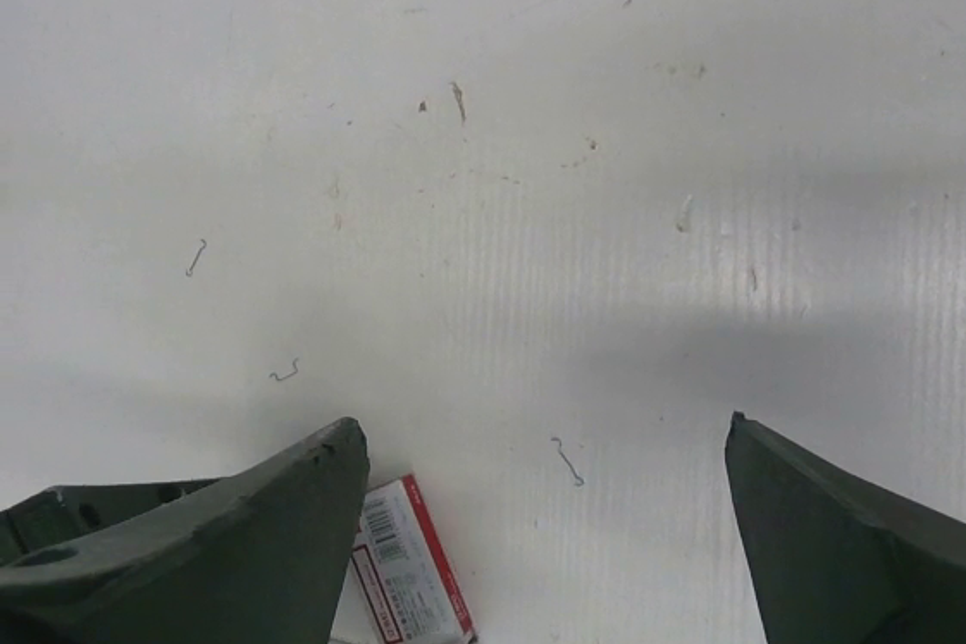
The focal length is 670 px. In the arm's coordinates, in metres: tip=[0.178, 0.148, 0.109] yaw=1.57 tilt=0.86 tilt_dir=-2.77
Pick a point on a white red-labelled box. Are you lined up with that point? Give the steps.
White red-labelled box: at (419, 610)
Spot straight below the gripper: (653, 382)
Offset right in the picture: about -0.091 m
Offset up in the picture: about -0.096 m
Picture right, in the arm's axes = (cos(yaw), sin(yaw)) = (cos(1.57), sin(1.57)) = (0.001, 1.000)
Picture up, in the arm's axes = (-sin(yaw), cos(yaw)) = (-1.000, 0.001)
Move = offset right * picture right + offset up * picture up = -0.091 * (0.001, 1.000) + (-0.096) * (-1.000, 0.001) = (0.096, -0.091) m
Target = tip + move = (0.178, 0.148) + (0.096, -0.091) = (0.274, 0.057) m
Length of the move = sqrt(0.096^2 + (-0.091)^2) = 0.132 m
Lined up (within 0.02 m)? 0.132 >= 0.02, so no
